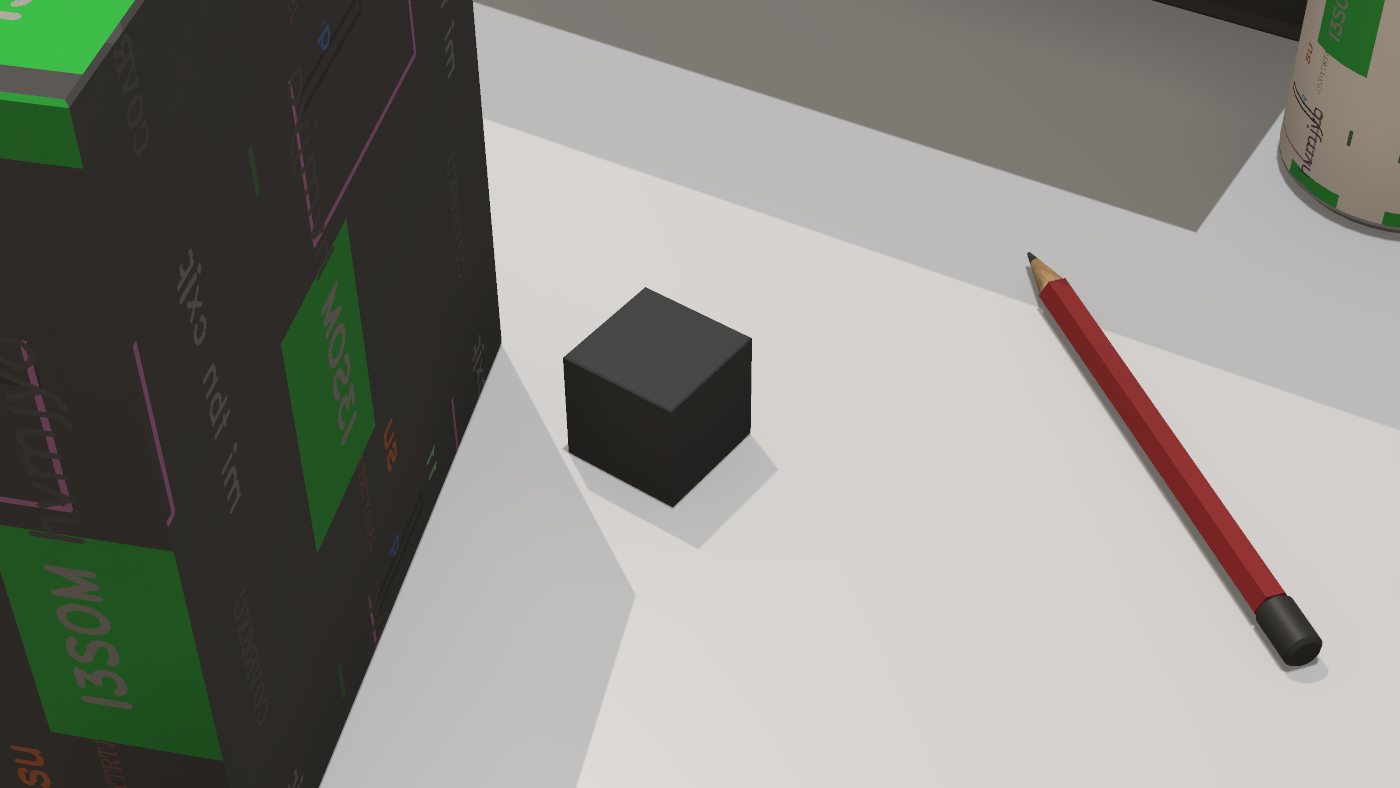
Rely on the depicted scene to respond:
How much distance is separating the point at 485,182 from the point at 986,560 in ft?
0.483

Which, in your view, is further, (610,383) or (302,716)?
(610,383)

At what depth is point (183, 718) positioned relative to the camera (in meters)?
0.408

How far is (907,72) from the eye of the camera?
66.4 centimetres

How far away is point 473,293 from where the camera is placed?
1.781 ft

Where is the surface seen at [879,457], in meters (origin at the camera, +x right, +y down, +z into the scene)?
(0.043, 0.015, 0.547)

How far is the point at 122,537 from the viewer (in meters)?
0.377

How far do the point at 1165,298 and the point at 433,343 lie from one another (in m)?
0.196

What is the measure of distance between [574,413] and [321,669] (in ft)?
0.330

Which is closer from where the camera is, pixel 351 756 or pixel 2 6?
pixel 2 6

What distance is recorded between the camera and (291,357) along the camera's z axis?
0.421 meters

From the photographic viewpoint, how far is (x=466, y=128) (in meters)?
0.517

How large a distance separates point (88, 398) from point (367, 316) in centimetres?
11.3

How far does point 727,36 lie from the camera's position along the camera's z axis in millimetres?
678

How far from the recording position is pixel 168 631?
15.41 inches

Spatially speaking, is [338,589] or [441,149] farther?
[441,149]

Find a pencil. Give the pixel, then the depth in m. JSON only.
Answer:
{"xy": [1180, 473], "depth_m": 0.530}

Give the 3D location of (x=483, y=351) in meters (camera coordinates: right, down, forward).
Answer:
(-0.053, -0.010, 0.560)
